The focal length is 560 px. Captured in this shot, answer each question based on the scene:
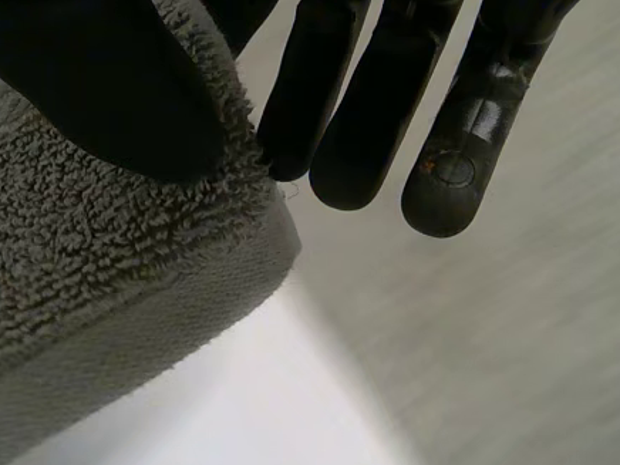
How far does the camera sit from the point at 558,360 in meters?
0.560

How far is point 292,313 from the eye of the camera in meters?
0.626

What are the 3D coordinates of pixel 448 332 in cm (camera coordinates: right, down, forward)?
(13.9, 10.1, 58.4)

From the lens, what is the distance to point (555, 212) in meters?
0.537

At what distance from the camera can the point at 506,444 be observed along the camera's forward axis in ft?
1.928

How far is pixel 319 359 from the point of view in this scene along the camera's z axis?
2.061ft

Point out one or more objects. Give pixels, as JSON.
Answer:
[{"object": "towel", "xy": [0, 296]}]

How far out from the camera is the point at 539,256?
54.7cm

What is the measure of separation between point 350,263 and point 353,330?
0.074 m

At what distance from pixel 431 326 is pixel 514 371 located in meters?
0.089

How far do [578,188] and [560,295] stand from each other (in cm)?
10.1

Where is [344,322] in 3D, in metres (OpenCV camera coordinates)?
(0.037, 0.096, 0.613)

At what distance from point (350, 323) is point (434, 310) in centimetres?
8.9

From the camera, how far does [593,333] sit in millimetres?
547

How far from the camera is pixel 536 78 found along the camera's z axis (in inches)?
20.51
